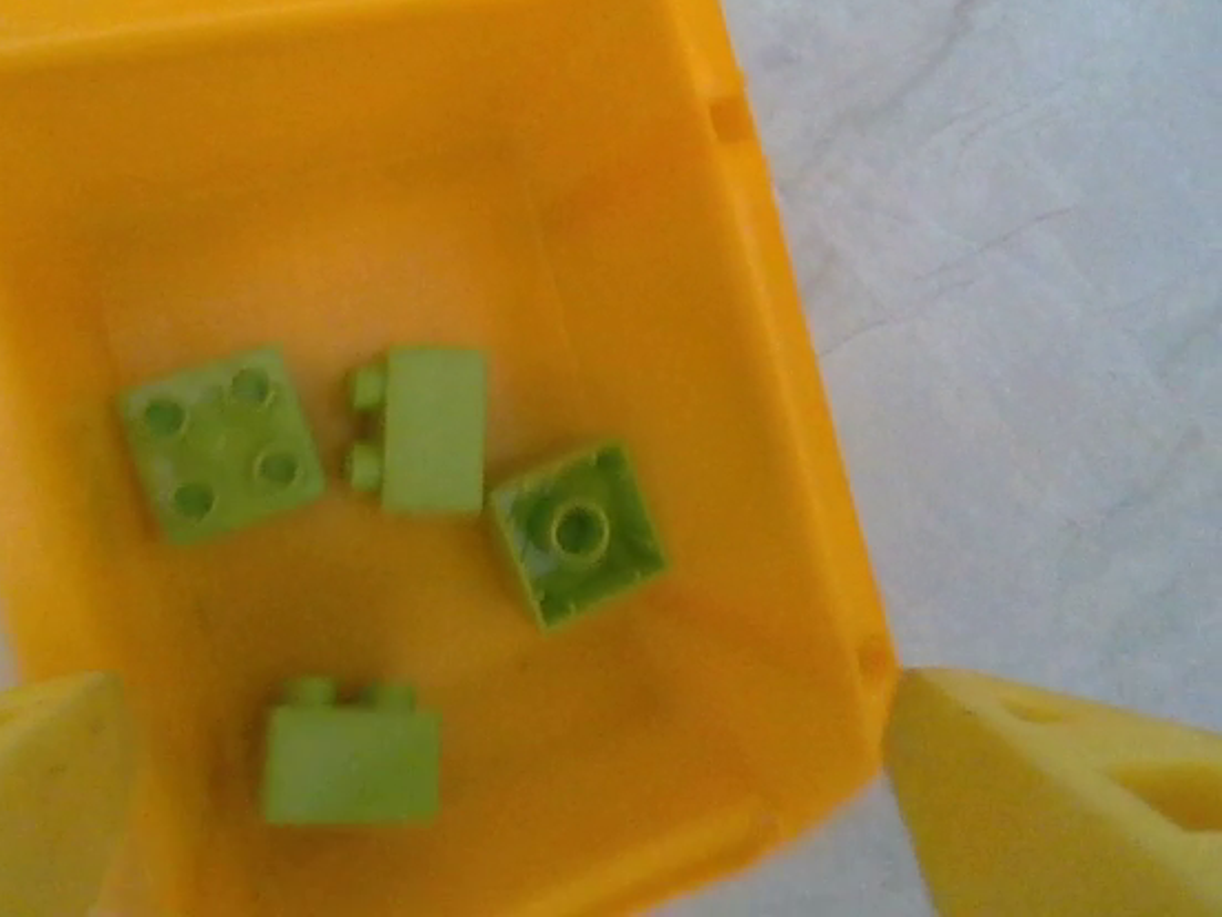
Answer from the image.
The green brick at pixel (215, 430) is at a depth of 16.4 centimetres.
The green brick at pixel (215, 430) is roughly 3.1 centimetres across.
